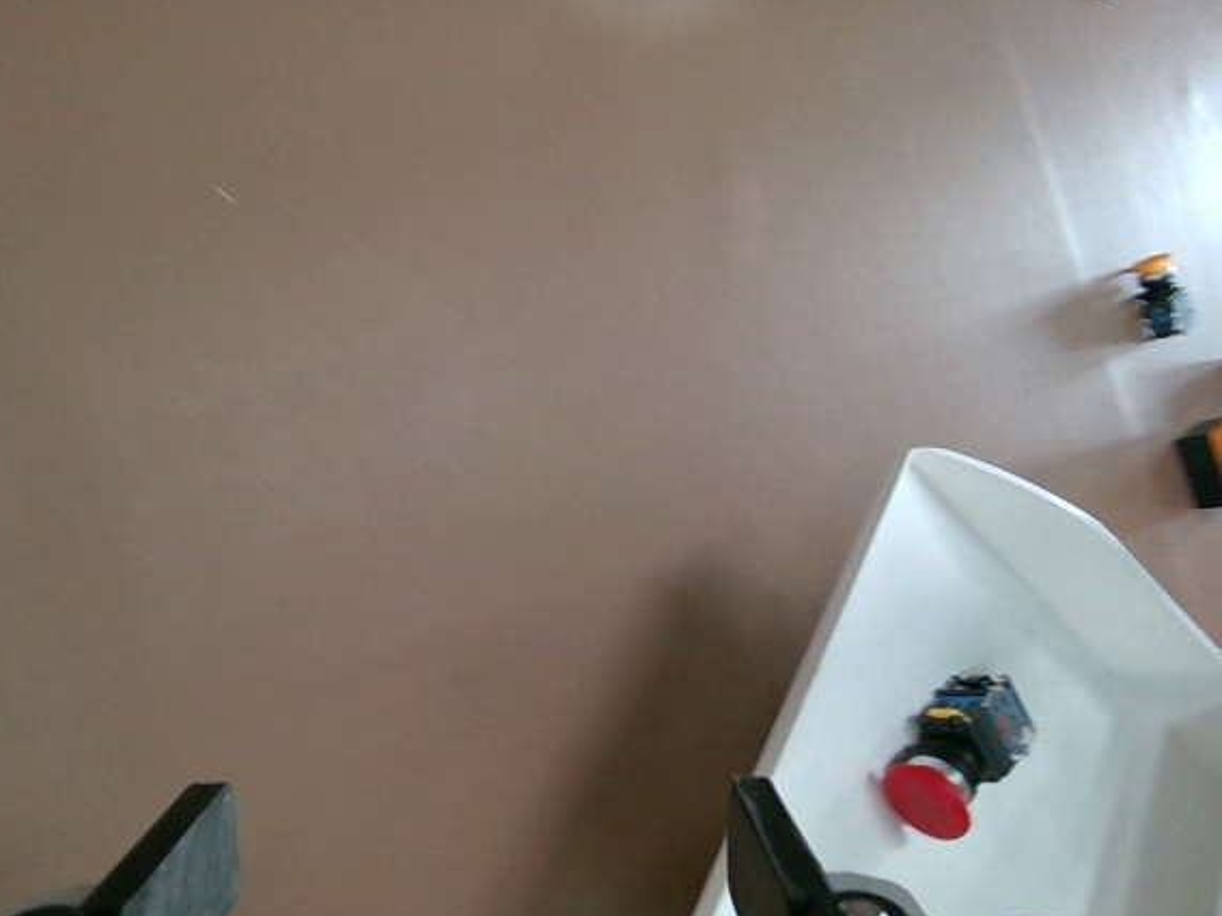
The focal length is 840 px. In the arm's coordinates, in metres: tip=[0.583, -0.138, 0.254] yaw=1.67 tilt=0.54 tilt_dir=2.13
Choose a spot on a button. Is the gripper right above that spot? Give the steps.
Button: pixel (953, 759)
Spot straight below the gripper: (257, 688)
Gap right in the image ~ 0.268 m
Gap up in the image ~ -0.036 m
Image right, in the arm's axes = (cos(yaw), sin(yaw)) = (cos(1.67), sin(1.67)) = (-0.099, 0.995)
Image up, in the arm's axes = (-sin(yaw), cos(yaw)) = (-0.995, -0.099)
Move = gap right * image right + gap up * image up = 0.268 * (-0.099, 0.995) + (-0.036) * (-0.995, -0.099) = (0.009, 0.270) m
Goal = tip + move = (0.583, -0.138) + (0.009, 0.270) = (0.592, 0.132) m
Distance to move = sqrt(0.009**2 + 0.270**2) = 0.270 m
Lined up (within 0.02 m)? 0.270 >= 0.02, so no
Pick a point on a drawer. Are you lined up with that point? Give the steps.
Drawer: pixel (964, 583)
Spot straight below the gripper: (257, 688)
Gap right in the image ~ 0.317 m
Gap up in the image ~ 0.043 m
Image right, in the arm's axes = (cos(yaw), sin(yaw)) = (cos(1.67), sin(1.67)) = (-0.099, 0.995)
Image up, in the arm's axes = (-sin(yaw), cos(yaw)) = (-0.995, -0.099)
Move = gap right * image right + gap up * image up = 0.317 * (-0.099, 0.995) + 0.043 * (-0.995, -0.099) = (-0.074, 0.311) m
Goal = tip + move = (0.583, -0.138) + (-0.074, 0.311) = (0.509, 0.173) m
Distance to move = sqrt((-0.074)**2 + 0.311**2) = 0.320 m
Lined up (within 0.02 m)? 0.320 >= 0.02, so no
